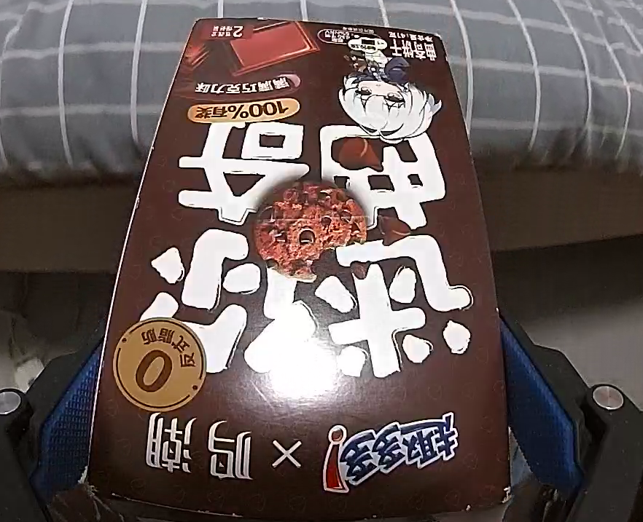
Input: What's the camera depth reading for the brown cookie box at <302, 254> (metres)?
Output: ~0.101 m.
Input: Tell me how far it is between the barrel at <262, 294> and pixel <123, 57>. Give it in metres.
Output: I can't see the barrel here.
